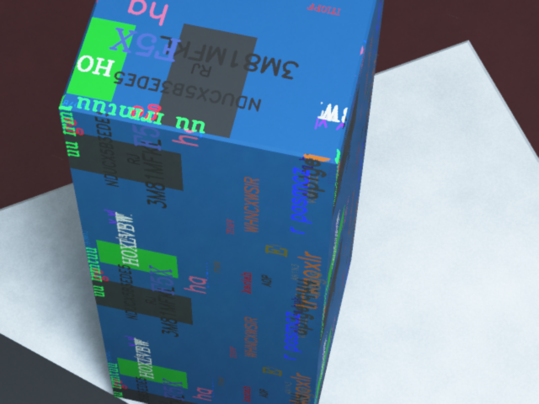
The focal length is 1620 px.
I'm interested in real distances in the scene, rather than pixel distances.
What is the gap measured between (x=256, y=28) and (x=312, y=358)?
0.134m

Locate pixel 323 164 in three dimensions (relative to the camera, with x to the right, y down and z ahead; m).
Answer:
(0.014, -0.010, 0.411)

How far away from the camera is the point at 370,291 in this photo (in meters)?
0.615

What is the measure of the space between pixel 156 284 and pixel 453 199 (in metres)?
0.176

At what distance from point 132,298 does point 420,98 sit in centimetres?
19.4

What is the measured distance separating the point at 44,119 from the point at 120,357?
103.3cm

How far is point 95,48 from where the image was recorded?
425 millimetres

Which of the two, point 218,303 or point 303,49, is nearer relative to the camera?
point 303,49

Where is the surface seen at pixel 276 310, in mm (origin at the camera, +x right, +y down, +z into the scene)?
(2, 33, 494)

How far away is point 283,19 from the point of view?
1.411 feet

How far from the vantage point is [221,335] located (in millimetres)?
520

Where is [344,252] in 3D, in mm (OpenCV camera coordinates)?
(25, 17, 545)

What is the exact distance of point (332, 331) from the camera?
22.76 inches

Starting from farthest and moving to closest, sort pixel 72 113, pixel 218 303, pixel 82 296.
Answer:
pixel 82 296, pixel 218 303, pixel 72 113

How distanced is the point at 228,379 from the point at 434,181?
13.6 centimetres

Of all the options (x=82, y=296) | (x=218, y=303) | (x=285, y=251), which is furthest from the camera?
(x=82, y=296)

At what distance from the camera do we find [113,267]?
493mm

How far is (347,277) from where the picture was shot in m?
0.614

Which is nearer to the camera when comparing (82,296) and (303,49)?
(303,49)

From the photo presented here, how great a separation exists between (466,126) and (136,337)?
0.603 ft

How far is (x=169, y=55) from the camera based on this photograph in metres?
0.424

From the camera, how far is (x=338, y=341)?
604 mm

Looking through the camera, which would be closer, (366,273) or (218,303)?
(218,303)
